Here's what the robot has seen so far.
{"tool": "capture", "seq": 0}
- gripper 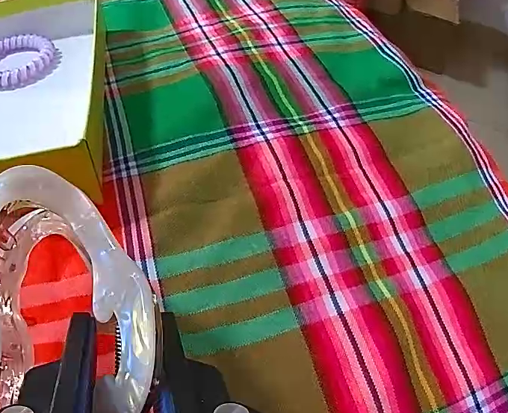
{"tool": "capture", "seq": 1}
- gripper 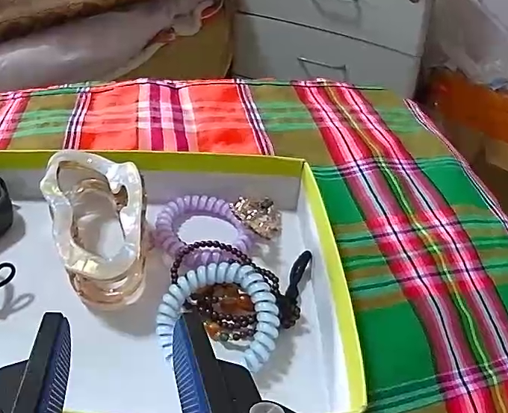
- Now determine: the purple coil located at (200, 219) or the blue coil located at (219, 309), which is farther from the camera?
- the purple coil
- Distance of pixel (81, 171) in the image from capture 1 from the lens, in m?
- 0.224 m
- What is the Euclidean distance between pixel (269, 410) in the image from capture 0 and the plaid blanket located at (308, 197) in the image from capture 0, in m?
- 0.085 m
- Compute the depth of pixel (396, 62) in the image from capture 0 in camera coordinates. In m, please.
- 0.246 m
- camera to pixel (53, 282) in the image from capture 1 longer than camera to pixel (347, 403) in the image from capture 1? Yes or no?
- yes
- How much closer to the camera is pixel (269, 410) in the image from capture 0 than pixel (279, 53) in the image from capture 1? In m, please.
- 0.770 m
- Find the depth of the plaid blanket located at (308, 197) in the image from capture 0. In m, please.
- 0.185 m
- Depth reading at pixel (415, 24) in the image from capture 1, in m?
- 0.767 m
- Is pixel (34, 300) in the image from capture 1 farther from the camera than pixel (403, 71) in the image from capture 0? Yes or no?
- no
